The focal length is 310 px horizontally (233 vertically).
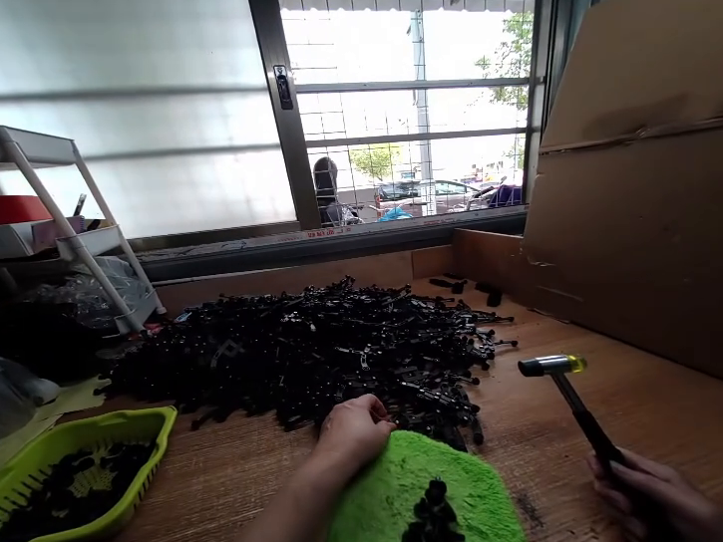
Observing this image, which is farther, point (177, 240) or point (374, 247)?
point (374, 247)

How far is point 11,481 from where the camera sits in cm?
31.7

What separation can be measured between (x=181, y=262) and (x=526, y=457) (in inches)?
33.51

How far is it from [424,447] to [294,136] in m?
0.883

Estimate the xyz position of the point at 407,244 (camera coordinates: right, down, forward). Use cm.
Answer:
(14.0, -11.1, 100.2)

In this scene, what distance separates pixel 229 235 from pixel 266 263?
143mm

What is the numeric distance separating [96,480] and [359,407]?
0.335 m

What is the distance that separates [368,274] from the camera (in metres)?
1.007

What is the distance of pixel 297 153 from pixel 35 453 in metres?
0.886

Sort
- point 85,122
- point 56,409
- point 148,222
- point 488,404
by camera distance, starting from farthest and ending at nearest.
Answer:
point 148,222, point 85,122, point 56,409, point 488,404

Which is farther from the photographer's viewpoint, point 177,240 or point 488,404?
point 177,240

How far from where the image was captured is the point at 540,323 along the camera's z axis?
668 millimetres

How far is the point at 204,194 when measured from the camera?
0.850 metres

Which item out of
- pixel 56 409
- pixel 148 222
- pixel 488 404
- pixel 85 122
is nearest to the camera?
pixel 488 404

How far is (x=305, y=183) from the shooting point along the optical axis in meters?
0.856

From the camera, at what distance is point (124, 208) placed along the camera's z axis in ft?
2.645

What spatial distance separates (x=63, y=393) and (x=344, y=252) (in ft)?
2.408

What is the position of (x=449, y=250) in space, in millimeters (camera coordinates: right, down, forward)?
(283, -89, 1047)

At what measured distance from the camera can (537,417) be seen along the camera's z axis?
40.7cm

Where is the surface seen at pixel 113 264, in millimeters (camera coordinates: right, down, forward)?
(-538, -18, 641)

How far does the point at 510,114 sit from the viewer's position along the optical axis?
658.5 centimetres

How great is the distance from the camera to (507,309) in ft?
2.469
